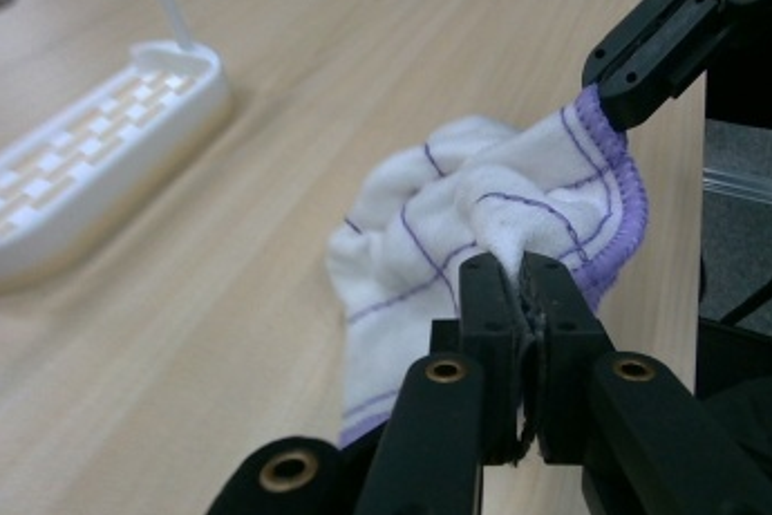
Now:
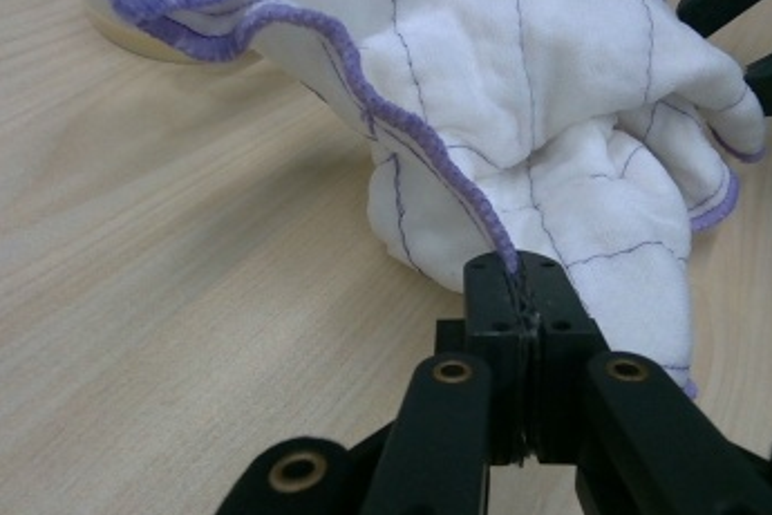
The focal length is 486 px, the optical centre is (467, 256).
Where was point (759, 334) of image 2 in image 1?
hidden
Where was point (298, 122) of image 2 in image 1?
[130, 310]
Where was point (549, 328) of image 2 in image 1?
on the gripper
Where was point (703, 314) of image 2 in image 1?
hidden
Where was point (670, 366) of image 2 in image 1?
hidden
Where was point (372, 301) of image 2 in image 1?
[205, 464]
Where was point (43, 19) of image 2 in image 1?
out of view
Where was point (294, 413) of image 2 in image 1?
out of view
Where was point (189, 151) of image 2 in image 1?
[26, 377]
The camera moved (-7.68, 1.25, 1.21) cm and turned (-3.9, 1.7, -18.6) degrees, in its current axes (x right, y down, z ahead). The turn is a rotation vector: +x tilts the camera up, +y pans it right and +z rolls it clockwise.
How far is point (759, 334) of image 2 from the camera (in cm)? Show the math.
In image 1: hidden, so can't triangulate
Estimated depth ≈ 17.7 cm
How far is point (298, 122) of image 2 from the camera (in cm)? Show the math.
In image 1: (130, 310)
Lens distortion: small
Without the rotation = (130, 310) rotated by (3.9, -1.7, 18.6) degrees = (113, 163)
Shift in x = 113 - 298 = -185 px
Pixels from centre = 113 - 467 = -354 px
Depth = (focal length * move right - pixels from centre * move ahead) / shift = (486 * (-7.68) - (-354) * 1.21) / (-185) = (-3732.48 - (-428.34)) / (-185) = -3304.14 / (-185) = 17.9 cm
